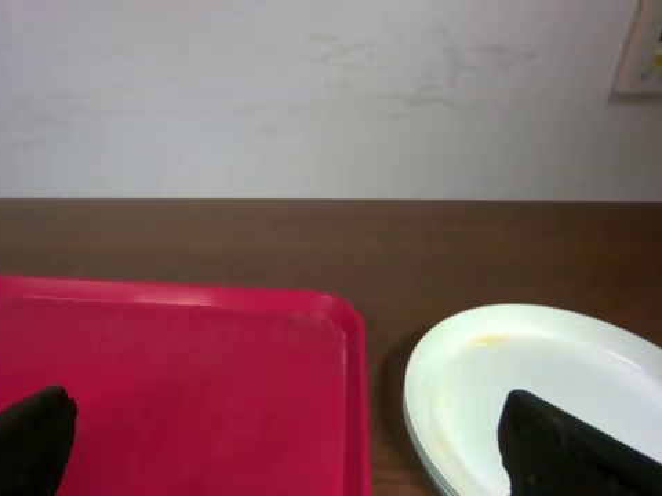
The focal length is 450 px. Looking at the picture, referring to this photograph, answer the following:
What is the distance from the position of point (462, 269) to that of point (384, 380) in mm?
185

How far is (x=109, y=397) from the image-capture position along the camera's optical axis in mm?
304

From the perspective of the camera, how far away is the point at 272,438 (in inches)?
11.12

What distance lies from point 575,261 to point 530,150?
17.2 cm

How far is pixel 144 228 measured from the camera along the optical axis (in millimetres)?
538

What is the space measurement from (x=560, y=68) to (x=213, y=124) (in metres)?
0.424

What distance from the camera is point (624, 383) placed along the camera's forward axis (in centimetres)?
32.5

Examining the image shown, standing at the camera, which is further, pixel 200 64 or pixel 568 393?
pixel 200 64

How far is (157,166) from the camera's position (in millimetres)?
599

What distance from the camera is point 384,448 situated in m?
0.285

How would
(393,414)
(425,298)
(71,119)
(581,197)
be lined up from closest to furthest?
(393,414), (425,298), (71,119), (581,197)

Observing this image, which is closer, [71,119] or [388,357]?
[388,357]

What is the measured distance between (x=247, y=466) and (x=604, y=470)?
0.236 meters

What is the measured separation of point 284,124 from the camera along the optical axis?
1.886ft

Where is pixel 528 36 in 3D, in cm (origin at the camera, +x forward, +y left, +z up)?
(52.9, -22.3, 24.0)

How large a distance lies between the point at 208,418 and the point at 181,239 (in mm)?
271

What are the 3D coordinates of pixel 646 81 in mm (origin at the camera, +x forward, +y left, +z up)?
(545, -357, 190)

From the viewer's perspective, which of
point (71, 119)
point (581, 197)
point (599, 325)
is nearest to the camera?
point (599, 325)

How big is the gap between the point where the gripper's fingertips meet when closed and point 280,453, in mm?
202

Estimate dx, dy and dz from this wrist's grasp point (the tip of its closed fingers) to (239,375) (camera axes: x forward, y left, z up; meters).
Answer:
(0.234, 0.059, -0.061)

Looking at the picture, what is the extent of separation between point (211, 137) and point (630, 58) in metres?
0.500

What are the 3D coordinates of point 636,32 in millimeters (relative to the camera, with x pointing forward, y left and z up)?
(521, -331, 236)

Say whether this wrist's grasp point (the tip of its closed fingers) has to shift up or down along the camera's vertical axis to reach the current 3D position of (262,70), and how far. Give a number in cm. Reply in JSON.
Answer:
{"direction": "up", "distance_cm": 25.3}

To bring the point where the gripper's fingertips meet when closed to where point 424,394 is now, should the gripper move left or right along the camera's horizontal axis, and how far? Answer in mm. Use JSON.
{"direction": "right", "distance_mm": 70}

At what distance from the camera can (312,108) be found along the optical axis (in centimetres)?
56.5

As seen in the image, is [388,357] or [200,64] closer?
[388,357]

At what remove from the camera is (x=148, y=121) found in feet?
1.872
